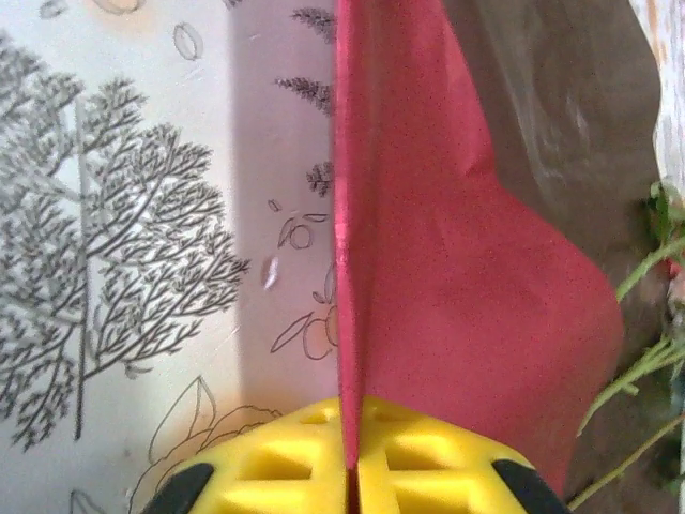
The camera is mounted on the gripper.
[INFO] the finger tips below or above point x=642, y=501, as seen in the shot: above
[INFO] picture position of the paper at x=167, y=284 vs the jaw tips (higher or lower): higher
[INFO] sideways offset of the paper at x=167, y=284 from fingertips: 1.3 in to the left
